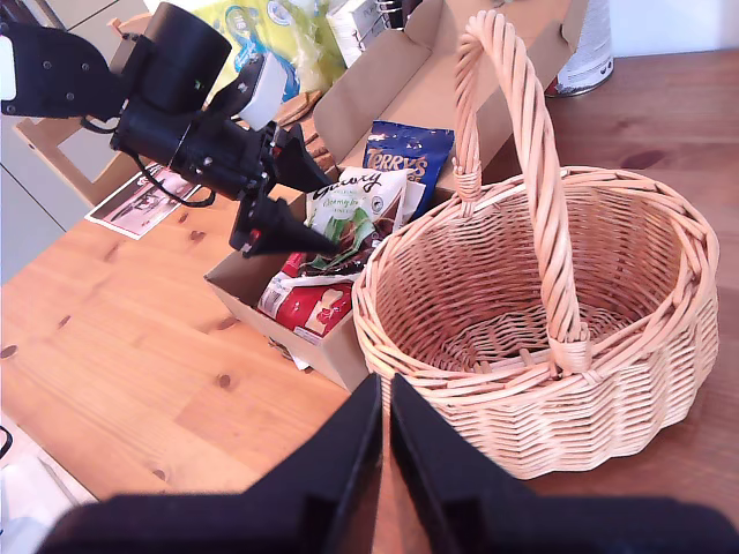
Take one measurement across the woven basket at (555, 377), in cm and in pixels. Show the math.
Real size: about 19.4 cm
Edges: (438, 207), (715, 356)
Apparent size = sqrt((715 - 438)^2 + (356 - 207)^2) = 315 px
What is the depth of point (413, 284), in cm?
38.9
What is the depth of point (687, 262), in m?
0.275
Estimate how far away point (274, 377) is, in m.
0.487
